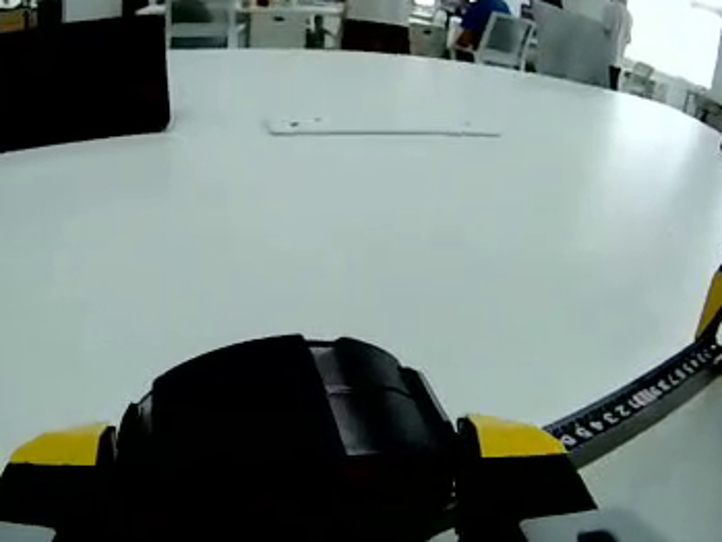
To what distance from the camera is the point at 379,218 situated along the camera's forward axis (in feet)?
0.998

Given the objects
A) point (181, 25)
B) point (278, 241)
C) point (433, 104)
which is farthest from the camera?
point (181, 25)

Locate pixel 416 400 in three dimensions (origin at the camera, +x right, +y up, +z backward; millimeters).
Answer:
(14, -31, -102)

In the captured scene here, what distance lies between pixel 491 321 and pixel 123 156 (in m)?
0.320

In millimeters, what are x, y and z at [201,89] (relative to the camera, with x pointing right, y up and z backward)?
(-212, 241, -526)

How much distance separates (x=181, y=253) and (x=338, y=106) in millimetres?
345

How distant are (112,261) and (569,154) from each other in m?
0.510

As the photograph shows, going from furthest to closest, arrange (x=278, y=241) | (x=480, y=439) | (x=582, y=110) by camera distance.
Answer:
1. (x=582, y=110)
2. (x=278, y=241)
3. (x=480, y=439)

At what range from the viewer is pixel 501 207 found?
1.132 ft

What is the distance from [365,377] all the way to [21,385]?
160 millimetres

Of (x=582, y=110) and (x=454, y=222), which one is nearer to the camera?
(x=454, y=222)

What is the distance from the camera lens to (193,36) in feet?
8.173

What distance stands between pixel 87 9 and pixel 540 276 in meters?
5.170

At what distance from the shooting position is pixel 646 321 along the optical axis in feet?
0.802

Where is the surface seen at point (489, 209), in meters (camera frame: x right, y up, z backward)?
(0.102, 0.046, -0.337)

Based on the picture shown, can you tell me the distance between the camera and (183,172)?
1.055 ft

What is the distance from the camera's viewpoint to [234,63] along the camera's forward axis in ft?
2.233

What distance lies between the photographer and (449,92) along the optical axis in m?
0.659

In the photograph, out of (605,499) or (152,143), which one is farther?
(152,143)

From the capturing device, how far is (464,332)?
0.223m

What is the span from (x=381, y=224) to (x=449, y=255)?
53mm

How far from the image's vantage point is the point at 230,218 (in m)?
0.279

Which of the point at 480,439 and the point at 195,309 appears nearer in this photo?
the point at 480,439
